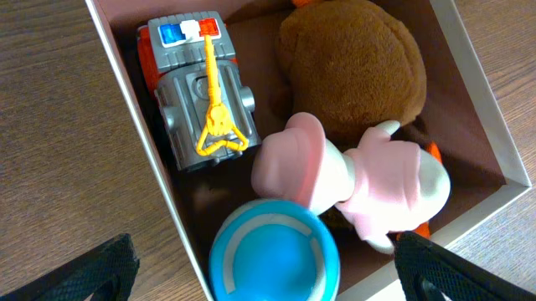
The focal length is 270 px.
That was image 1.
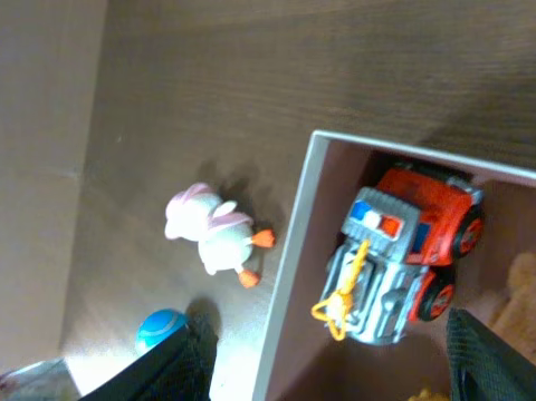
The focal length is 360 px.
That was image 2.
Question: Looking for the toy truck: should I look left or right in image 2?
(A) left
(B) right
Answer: (B) right

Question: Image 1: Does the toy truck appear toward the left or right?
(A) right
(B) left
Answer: (B) left

